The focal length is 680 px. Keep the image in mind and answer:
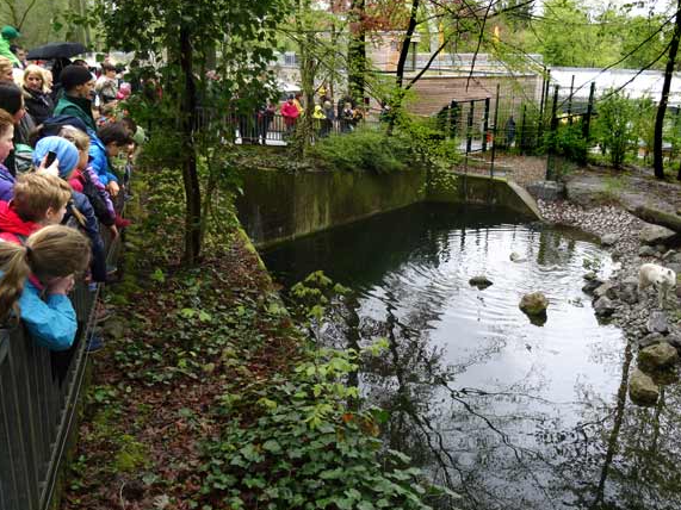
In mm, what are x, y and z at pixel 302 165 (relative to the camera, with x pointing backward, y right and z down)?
(-12879, -712, -1697)

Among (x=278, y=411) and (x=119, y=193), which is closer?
(x=278, y=411)

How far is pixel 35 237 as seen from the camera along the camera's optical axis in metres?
2.37

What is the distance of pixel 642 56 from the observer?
43.9 ft

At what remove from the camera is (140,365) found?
4.90 meters

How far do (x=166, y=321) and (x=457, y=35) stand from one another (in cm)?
324

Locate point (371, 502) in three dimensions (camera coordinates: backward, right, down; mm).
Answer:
(-3877, 179, 1414)

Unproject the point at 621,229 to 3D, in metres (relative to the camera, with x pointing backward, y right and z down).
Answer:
(-13.29, 5.62, -0.51)

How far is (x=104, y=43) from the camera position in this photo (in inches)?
241

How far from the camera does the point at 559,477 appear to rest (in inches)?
218

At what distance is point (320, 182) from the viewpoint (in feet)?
43.3

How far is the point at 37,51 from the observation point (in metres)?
6.19

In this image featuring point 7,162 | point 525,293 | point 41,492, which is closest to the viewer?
point 41,492

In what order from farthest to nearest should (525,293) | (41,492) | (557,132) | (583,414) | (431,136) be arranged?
(557,132)
(431,136)
(525,293)
(583,414)
(41,492)

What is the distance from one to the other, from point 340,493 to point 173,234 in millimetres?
4270

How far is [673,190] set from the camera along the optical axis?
14721mm

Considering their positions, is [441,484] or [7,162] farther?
[441,484]

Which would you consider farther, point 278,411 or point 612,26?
point 612,26

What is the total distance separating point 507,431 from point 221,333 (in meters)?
2.76

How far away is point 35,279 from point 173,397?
2364 millimetres

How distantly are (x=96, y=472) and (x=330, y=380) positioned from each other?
2675 millimetres

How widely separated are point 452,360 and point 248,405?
11.9 feet

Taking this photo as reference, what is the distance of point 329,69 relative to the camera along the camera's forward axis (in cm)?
729
